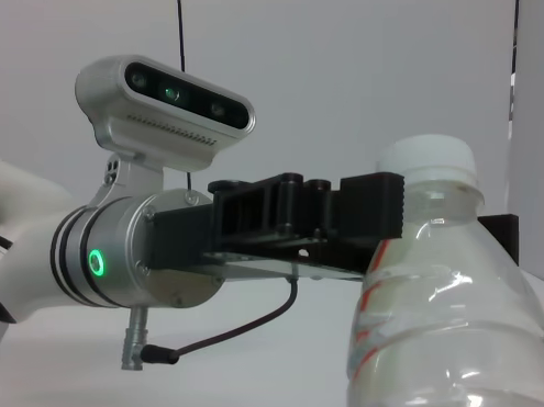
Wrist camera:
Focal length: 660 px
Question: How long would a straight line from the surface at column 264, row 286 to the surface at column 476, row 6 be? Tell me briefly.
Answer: Roughly 0.410 m.

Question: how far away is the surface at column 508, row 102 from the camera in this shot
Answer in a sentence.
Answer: It's 0.804 m away.

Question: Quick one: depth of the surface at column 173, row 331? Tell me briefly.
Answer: Roughly 0.655 m from the viewpoint.

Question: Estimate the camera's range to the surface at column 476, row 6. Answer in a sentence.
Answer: Its depth is about 0.767 m.

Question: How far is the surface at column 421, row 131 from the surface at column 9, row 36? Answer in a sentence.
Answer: They're about 0.470 m apart.

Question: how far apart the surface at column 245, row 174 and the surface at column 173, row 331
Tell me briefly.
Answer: About 0.213 m.

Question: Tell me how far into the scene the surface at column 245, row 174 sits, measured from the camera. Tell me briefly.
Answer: Approximately 0.781 m.

